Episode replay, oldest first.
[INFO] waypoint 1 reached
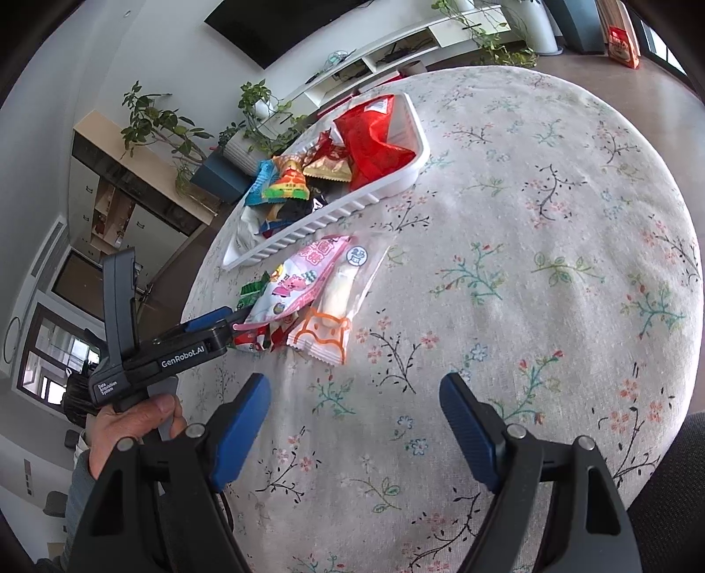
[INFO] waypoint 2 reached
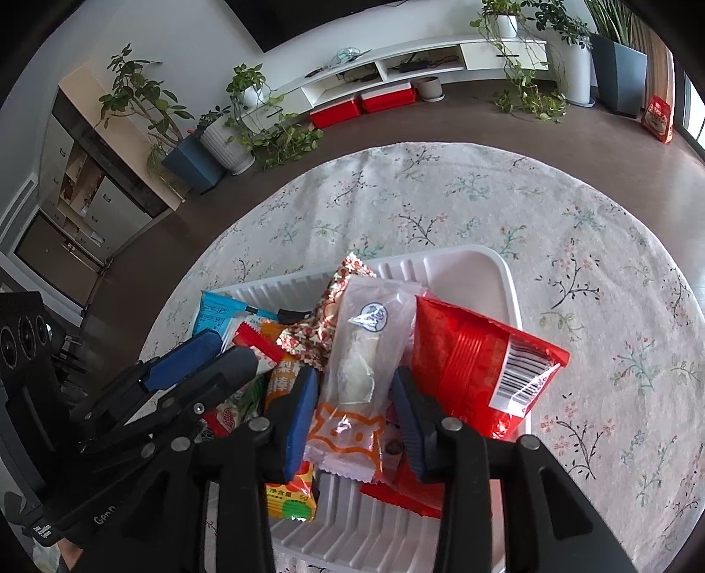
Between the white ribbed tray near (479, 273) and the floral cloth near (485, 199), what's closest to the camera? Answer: the white ribbed tray
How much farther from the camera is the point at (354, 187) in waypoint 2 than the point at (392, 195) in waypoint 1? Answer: 2.5 in
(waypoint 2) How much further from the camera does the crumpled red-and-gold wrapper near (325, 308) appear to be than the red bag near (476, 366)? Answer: ~2.0 in
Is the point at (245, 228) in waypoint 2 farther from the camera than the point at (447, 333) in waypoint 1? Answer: yes
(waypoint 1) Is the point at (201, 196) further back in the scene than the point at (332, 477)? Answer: yes
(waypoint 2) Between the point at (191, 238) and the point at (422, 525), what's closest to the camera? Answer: the point at (422, 525)
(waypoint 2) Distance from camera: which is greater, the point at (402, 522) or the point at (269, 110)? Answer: the point at (269, 110)
